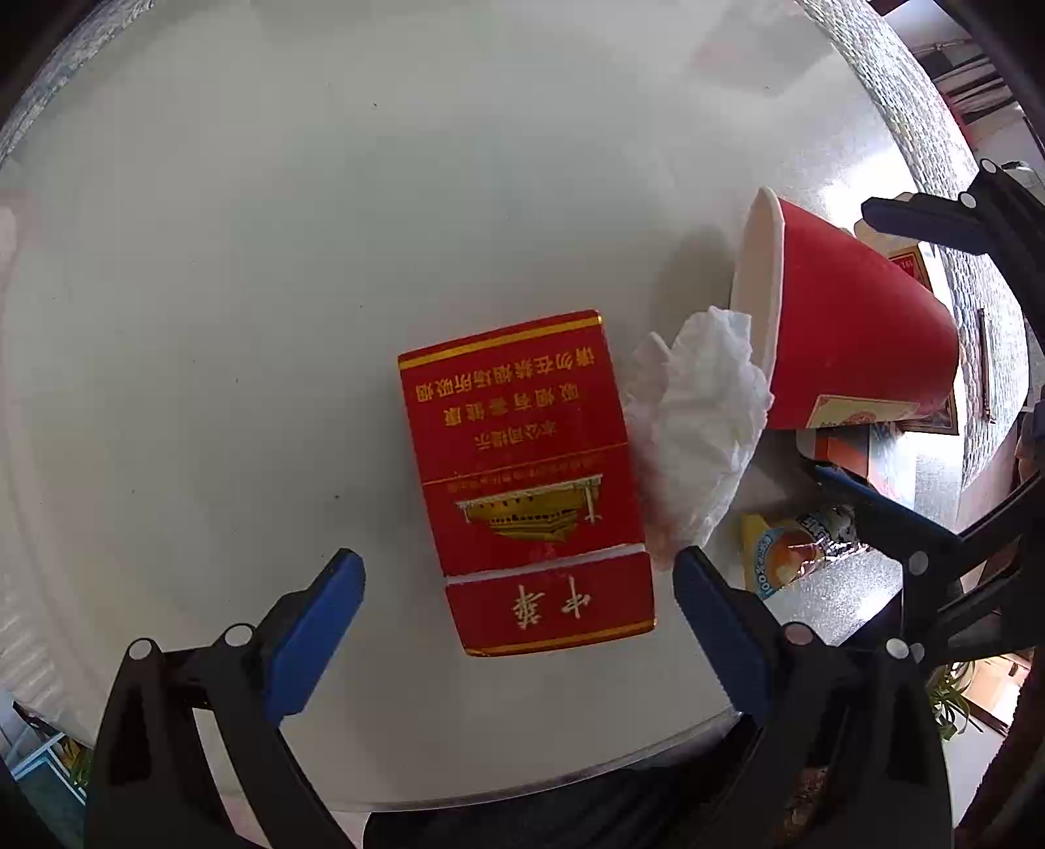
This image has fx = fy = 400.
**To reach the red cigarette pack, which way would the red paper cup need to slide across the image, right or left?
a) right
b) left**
b

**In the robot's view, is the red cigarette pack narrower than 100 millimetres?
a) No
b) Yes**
b

